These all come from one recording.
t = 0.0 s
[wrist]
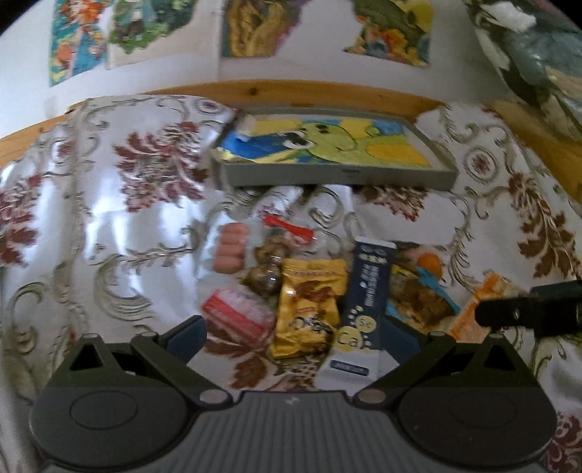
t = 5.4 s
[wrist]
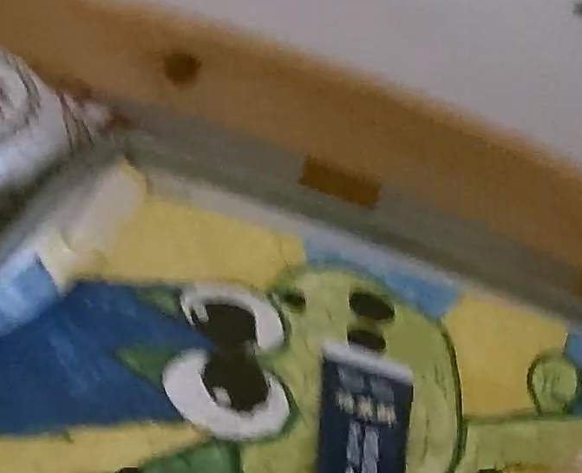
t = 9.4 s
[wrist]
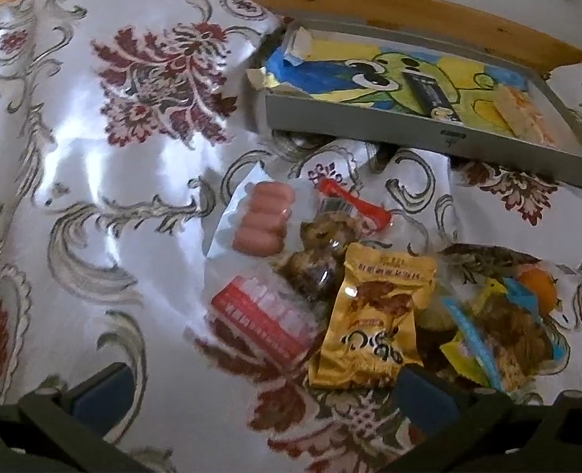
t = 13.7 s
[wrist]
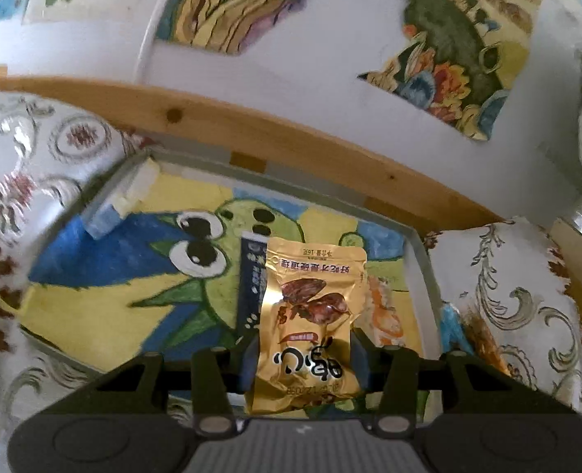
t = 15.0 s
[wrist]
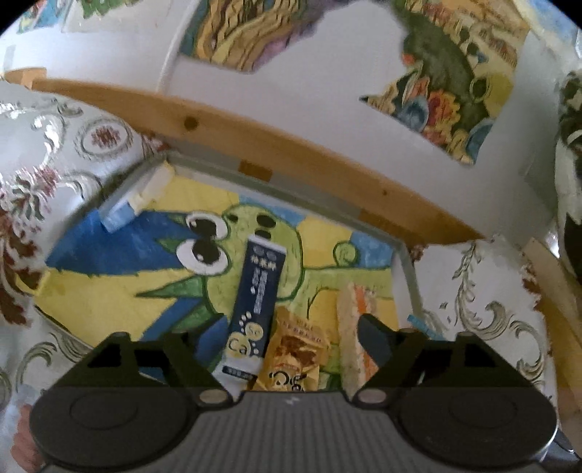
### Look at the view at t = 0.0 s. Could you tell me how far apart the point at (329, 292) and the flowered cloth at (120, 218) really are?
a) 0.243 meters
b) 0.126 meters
a)

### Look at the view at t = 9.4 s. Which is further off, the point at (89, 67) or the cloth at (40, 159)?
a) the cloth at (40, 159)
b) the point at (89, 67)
b)

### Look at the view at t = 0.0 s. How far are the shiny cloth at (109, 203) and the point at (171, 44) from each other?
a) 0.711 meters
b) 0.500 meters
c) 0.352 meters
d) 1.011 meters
b)

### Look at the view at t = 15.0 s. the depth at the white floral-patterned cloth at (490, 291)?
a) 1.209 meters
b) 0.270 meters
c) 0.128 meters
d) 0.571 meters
b)

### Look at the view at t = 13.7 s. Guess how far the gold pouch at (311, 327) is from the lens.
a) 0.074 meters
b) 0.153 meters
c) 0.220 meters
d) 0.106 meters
b)

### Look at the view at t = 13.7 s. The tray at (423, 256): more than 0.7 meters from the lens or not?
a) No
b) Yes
a)

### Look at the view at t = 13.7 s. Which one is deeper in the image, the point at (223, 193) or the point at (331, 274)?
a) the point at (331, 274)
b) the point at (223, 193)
b)

